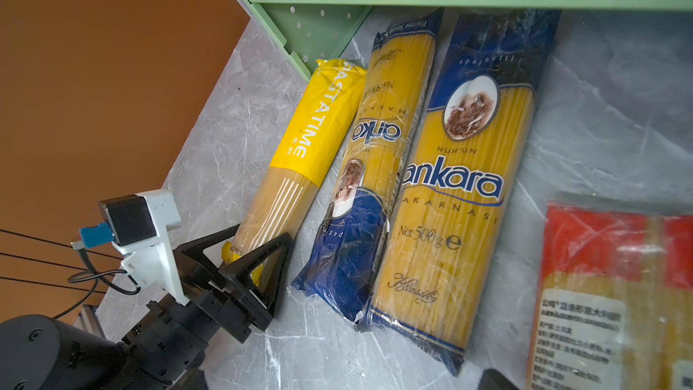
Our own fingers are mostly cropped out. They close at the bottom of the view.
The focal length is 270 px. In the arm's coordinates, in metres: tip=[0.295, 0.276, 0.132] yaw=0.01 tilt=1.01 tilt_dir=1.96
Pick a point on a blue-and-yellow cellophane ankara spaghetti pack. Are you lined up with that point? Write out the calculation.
Blue-and-yellow cellophane ankara spaghetti pack: at (337, 273)
Going straight down, the gripper lands at: (431, 372)
Error right in the image ≈ -0.055 m
Error up in the image ≈ 0.067 m
Image right, in the arm's axes = (cos(yaw), sin(yaw)) = (cos(0.01), sin(0.01)) = (1.000, 0.010)
Image up, in the arm's axes = (-sin(yaw), cos(yaw)) = (-0.010, 1.000)
Move = error right · image right + error up · image up = -0.055 · (1.000, 0.010) + 0.067 · (-0.010, 1.000) = (-0.056, 0.066) m
New position = tip + move = (0.295, 0.276) + (-0.056, 0.066) = (0.239, 0.342) m
Length of the move = √((-0.056)² + 0.066²) = 0.087 m
Lined up (within 0.02 m)? 0.087 ≥ 0.02, so no
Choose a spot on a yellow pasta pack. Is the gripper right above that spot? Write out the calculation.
Yellow pasta pack: at (460, 172)
Going straight down, the gripper lands at: (431, 372)
Error right in the image ≈ 0.046 m
Error up in the image ≈ 0.121 m
Image right, in the arm's axes = (cos(yaw), sin(yaw)) = (cos(0.01), sin(0.01)) = (1.000, 0.010)
Image up, in the arm's axes = (-sin(yaw), cos(yaw)) = (-0.010, 1.000)
Move = error right · image right + error up · image up = 0.046 · (1.000, 0.010) + 0.121 · (-0.010, 1.000) = (0.045, 0.121) m
New position = tip + move = (0.295, 0.276) + (0.045, 0.121) = (0.340, 0.397) m
Length of the move = √(0.045² + 0.121²) = 0.129 m
Lined up (within 0.02 m)? 0.129 ≥ 0.02, so no
